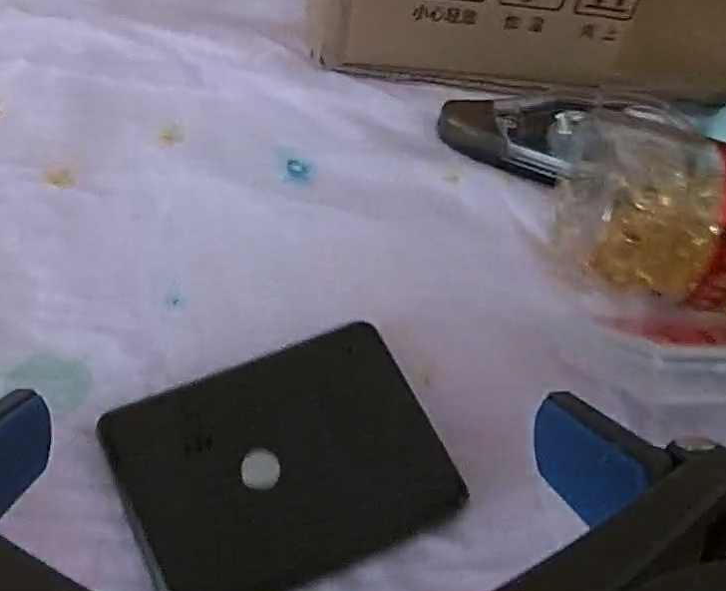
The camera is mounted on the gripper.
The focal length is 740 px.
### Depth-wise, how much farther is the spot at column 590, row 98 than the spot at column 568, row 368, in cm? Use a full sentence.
The difference in camera distance, the spot at column 590, row 98 minus the spot at column 568, row 368, is 4.2 cm.

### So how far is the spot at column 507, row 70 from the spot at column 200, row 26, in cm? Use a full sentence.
From the spot at column 507, row 70 to the spot at column 200, row 26 it is 9.8 cm.

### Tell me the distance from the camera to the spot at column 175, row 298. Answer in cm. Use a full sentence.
In this image, the depth of the spot at column 175, row 298 is roughly 17.3 cm.

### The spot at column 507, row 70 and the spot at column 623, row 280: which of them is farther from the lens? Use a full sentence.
Depth comparison of the spot at column 507, row 70 and the spot at column 623, row 280: the farther is the spot at column 507, row 70.

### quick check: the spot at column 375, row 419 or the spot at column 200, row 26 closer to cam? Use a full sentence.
In the depth comparison of the spot at column 375, row 419 and the spot at column 200, row 26, the closer one is the spot at column 375, row 419.

